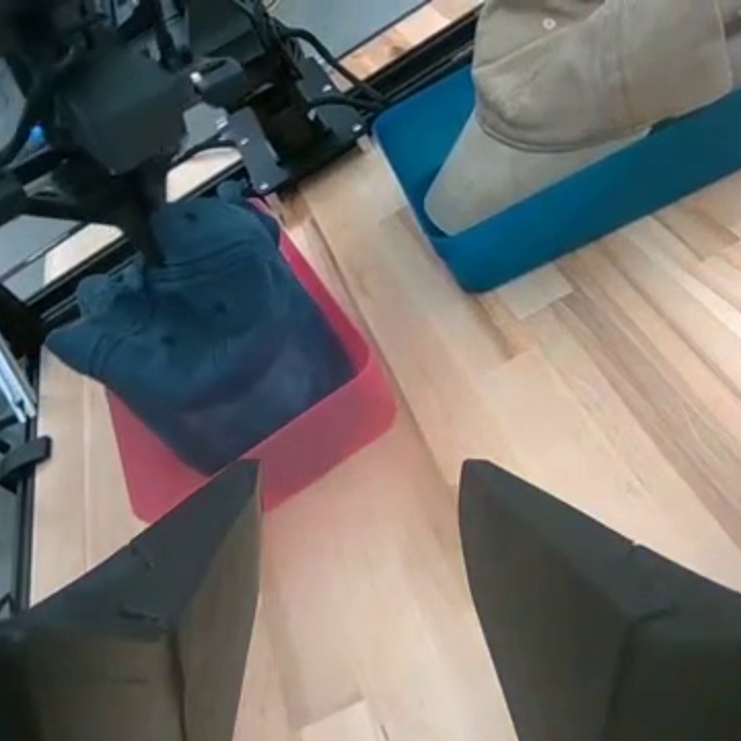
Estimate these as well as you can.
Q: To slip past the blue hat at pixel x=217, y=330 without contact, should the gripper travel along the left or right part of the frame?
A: right
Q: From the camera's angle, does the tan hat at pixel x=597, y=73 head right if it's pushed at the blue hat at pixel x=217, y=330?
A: no
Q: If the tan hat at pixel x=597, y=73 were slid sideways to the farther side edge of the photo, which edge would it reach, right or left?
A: left
